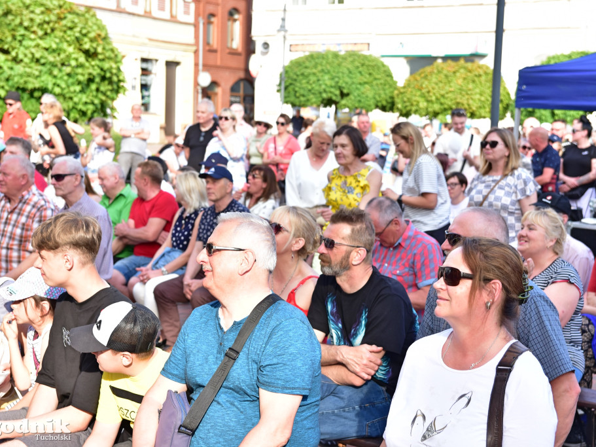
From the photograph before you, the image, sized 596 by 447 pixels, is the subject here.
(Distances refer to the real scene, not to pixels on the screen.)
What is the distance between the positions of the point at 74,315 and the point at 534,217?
2.70 metres

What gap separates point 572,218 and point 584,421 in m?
4.08

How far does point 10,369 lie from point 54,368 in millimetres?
710

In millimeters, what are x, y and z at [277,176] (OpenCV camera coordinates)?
(-286, -663, 10106)

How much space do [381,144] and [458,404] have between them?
1345 centimetres

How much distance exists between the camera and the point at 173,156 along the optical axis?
485 inches

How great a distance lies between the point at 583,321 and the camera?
443 centimetres

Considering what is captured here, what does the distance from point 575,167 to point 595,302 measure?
6.13 m

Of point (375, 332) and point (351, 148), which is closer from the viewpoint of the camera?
point (375, 332)

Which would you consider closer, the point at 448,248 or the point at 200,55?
the point at 448,248

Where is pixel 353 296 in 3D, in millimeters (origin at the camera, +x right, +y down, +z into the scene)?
(283, 369, 3655)

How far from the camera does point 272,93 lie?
40.3m

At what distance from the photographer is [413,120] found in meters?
28.5

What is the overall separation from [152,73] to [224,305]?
3411 cm

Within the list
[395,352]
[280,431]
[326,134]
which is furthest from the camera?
[326,134]

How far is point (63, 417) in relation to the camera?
3222mm

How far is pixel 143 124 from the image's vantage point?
11910 millimetres

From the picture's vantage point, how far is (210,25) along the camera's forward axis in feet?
132

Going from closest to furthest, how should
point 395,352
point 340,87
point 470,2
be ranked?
1. point 395,352
2. point 340,87
3. point 470,2

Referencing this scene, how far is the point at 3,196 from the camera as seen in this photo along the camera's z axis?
612 centimetres

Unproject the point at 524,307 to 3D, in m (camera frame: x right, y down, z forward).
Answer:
(0.97, 0.36, 3.09)

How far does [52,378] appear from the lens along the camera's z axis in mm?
3373

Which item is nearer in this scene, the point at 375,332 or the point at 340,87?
the point at 375,332
